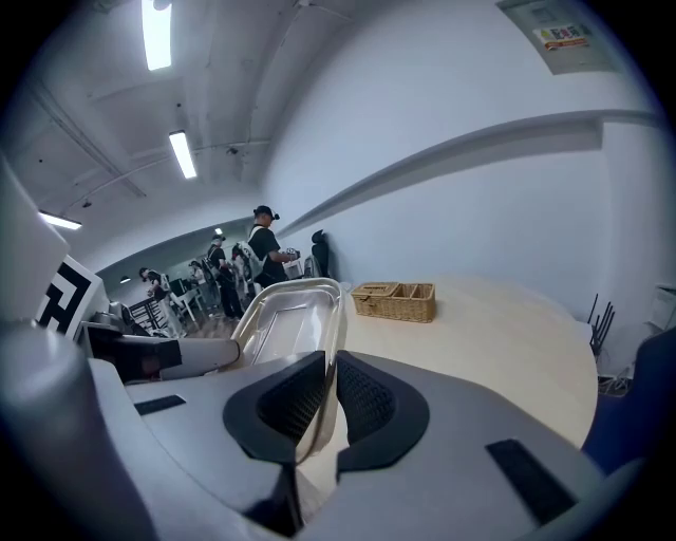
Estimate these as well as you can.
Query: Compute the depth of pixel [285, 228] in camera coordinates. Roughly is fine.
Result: Depth: 113 inches.
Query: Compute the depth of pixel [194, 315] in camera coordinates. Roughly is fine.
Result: Depth: 125 inches.
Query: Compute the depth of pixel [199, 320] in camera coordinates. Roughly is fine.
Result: Depth: 114 inches.
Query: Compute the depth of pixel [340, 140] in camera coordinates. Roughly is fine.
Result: Depth: 46 inches.
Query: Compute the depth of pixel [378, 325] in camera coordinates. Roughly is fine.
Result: Depth: 21 inches.
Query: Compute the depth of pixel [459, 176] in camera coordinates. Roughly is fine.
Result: Depth: 30 inches.
